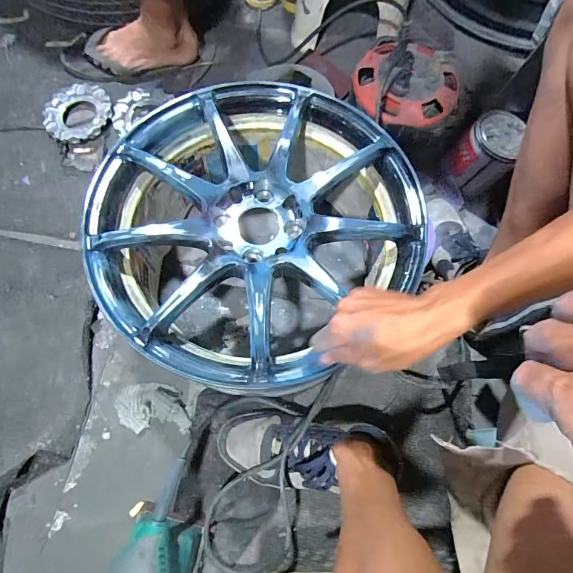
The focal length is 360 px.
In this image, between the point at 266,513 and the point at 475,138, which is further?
the point at 475,138

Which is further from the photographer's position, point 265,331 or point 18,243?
point 18,243

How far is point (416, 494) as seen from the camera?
1.840 feet

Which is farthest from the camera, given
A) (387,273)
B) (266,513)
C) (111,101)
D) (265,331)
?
(111,101)

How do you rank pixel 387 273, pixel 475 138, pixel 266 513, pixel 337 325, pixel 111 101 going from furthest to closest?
pixel 111 101 → pixel 475 138 → pixel 266 513 → pixel 387 273 → pixel 337 325

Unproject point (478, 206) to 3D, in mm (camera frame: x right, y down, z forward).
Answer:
(380, -158, 721)

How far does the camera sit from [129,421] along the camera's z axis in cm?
56.6

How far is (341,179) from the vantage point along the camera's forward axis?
1.640ft

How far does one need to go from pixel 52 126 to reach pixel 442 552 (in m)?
0.999

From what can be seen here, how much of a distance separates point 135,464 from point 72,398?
145 mm

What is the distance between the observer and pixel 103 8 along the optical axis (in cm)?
71.7

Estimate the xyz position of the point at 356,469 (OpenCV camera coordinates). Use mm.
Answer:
(84, 219, 435)

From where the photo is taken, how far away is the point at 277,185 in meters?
0.511

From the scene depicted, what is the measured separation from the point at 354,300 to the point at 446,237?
362 mm

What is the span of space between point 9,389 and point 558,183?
0.827 metres

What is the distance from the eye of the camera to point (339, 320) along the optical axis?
346 mm

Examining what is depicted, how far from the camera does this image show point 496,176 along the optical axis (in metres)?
0.670

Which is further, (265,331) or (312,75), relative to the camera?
(312,75)

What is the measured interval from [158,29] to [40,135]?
1.015 ft

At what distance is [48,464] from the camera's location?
0.546m

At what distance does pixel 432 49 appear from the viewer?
0.728 metres

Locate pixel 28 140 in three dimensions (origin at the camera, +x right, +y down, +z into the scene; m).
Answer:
(-0.507, -0.288, 0.716)

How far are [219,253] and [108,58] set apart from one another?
1.866 feet
